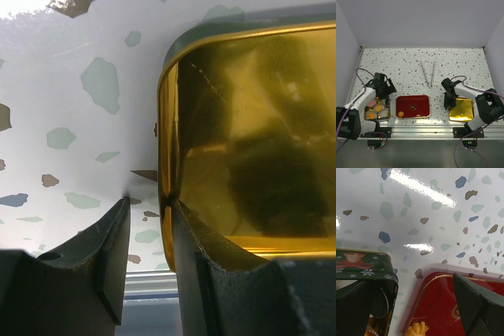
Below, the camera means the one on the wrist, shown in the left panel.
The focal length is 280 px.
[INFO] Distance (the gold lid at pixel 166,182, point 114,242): 47 millimetres
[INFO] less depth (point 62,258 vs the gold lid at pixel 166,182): Point 62,258
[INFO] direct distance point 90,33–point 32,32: 17 millimetres
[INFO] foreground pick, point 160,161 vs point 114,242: Point 114,242
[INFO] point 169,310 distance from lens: 333 millimetres
